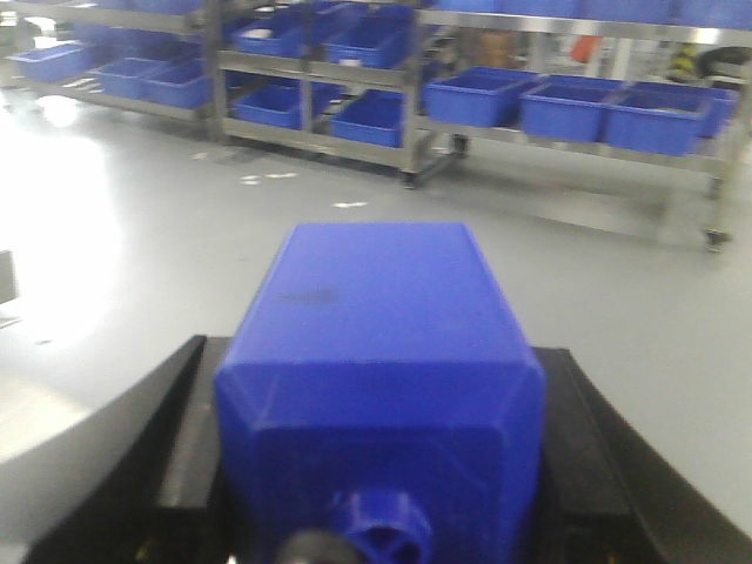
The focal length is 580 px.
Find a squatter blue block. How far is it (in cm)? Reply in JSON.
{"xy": [376, 294], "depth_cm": 9.9}
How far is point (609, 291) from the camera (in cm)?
216.0
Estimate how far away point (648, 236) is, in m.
2.571
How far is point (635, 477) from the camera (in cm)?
7.9
